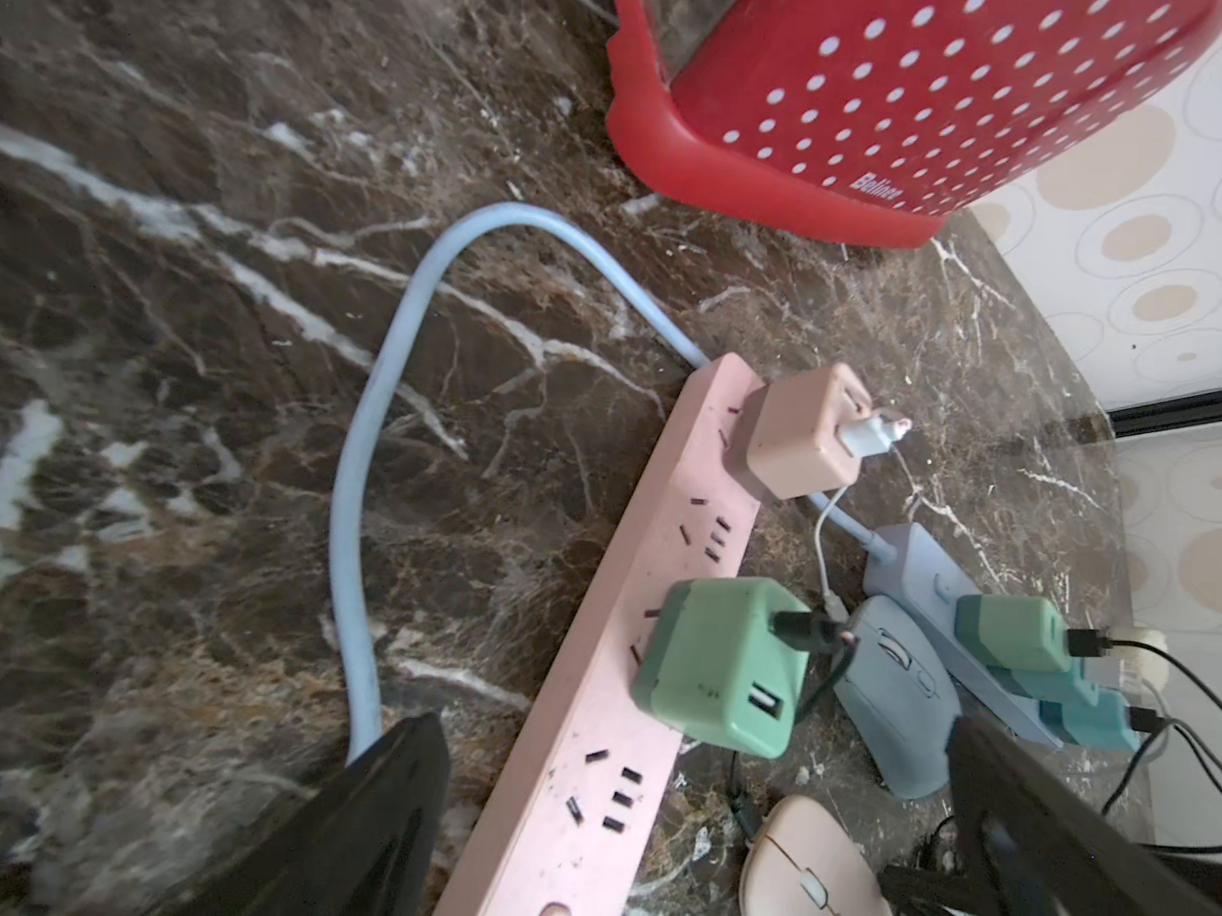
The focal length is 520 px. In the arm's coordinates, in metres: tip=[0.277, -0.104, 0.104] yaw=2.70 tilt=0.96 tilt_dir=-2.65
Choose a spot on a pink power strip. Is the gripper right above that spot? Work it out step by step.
Pink power strip: at (559, 836)
Spot straight below the gripper: (497, 682)
Error right in the picture ≈ 0.009 m
Error up in the picture ≈ -0.035 m
Picture right, in the arm's axes = (cos(yaw), sin(yaw)) = (cos(2.70), sin(2.70)) = (-0.904, 0.427)
Picture up, in the arm's axes = (-sin(yaw), cos(yaw)) = (-0.427, -0.904)
Move = error right · picture right + error up · picture up = 0.009 · (-0.904, 0.427) + (-0.035) · (-0.427, -0.904) = (0.007, 0.035) m
Target = tip + move = (0.277, -0.104) + (0.007, 0.035) = (0.284, -0.069) m
Distance to move = √(0.007² + 0.035²) = 0.036 m
Lined up (within 0.02 m)? 0.036 ≥ 0.02, so no
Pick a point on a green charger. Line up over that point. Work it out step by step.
Green charger: at (720, 678)
Spot straight below the gripper: (497, 682)
Error right in the picture ≈ 0.031 m
Error up in the picture ≈ 0.006 m
Picture right, in the arm's axes = (cos(yaw), sin(yaw)) = (cos(2.70), sin(2.70)) = (-0.904, 0.427)
Picture up, in the arm's axes = (-sin(yaw), cos(yaw)) = (-0.427, -0.904)
Move = error right · picture right + error up · picture up = 0.031 · (-0.904, 0.427) + 0.006 · (-0.427, -0.904) = (-0.031, 0.008) m
Target = tip + move = (0.277, -0.104) + (-0.031, 0.008) = (0.246, -0.096) m
Distance to move = √((-0.031)² + 0.008²) = 0.032 m
Lined up already (within 0.02 m)? 0.032 ≥ 0.02, so no
